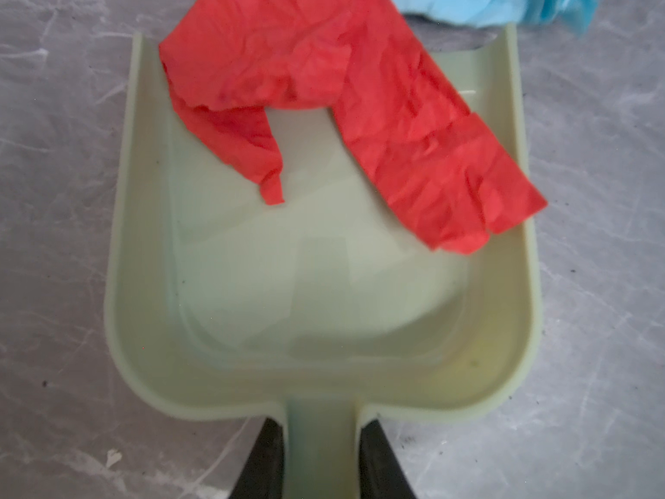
The depth of point (187, 229) is 11 cm.
From the camera's viewpoint, the farther of point (46, 23) and point (282, 403) is point (46, 23).
From where the picture was taken, point (569, 308) is about 11 cm away.
The scene depth at point (319, 112) is 11 cm.
For point (68, 295) versus point (305, 444), closer to the camera is point (305, 444).
